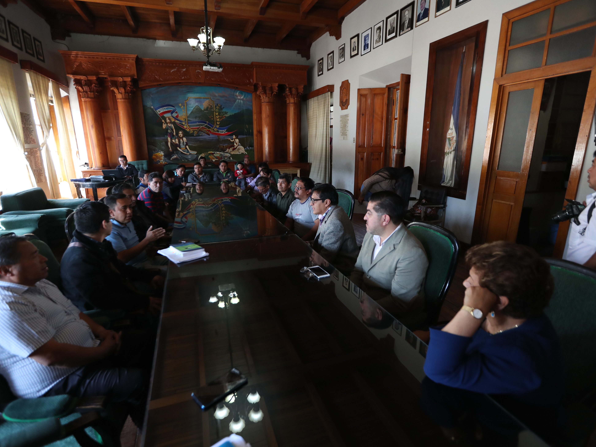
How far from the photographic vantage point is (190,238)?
2347mm

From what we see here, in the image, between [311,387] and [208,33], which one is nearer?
[311,387]

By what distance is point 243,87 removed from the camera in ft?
28.8

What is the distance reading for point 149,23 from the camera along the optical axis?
7857 millimetres

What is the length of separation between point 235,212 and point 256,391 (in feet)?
8.09

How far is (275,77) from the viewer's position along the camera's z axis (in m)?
8.69

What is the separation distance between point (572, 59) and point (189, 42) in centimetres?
514

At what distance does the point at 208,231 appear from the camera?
8.28 feet

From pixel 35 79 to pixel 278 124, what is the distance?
221 inches

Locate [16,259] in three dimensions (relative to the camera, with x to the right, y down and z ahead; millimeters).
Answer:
(-1085, 137, 1198)

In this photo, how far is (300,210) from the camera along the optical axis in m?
3.26

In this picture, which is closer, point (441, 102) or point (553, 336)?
point (553, 336)

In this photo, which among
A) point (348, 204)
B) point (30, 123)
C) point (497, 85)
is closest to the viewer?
point (348, 204)

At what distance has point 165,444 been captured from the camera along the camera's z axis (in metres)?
0.71

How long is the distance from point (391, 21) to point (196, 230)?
5.03 m

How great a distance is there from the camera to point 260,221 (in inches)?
113

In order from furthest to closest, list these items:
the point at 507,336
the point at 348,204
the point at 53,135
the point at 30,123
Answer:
the point at 53,135
the point at 30,123
the point at 348,204
the point at 507,336

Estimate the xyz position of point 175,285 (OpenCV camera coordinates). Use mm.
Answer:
(-612, 308, 1548)

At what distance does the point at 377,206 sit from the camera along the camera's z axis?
1.74 metres

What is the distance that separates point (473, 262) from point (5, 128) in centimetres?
757

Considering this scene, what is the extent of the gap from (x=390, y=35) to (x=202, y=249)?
5226mm

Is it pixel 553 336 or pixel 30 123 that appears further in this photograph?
pixel 30 123

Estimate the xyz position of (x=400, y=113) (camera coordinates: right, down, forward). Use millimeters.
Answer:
(1782, -1915, 5384)
